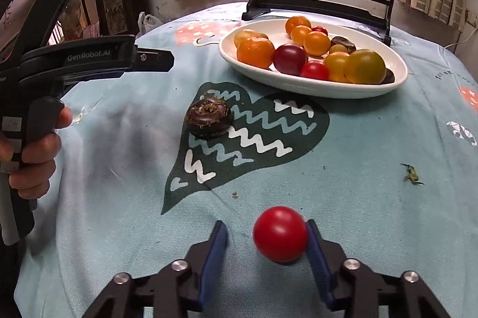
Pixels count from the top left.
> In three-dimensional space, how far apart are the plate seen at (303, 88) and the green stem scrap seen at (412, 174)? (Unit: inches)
4.8 in
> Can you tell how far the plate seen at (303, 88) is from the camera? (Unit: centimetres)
17.3 cm
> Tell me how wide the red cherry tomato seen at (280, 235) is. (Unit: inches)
1.2 in
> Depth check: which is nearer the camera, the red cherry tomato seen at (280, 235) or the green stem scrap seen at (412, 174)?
the red cherry tomato
